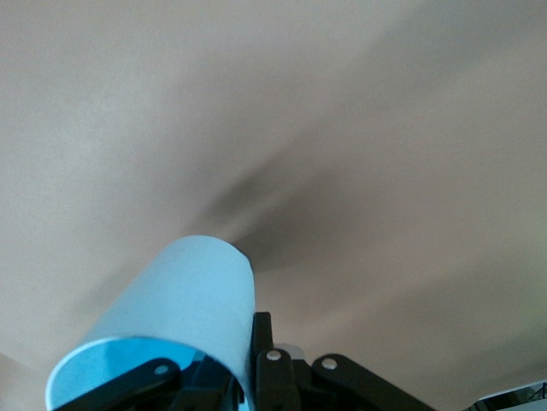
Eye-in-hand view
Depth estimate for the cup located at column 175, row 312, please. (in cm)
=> 12.2 centimetres
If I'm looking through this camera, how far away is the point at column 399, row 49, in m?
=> 0.314 metres
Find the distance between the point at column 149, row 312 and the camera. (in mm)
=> 121 millimetres
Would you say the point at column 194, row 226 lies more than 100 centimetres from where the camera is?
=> no
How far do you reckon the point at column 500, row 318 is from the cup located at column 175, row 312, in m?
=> 0.570 metres
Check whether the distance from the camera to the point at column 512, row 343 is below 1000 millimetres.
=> yes
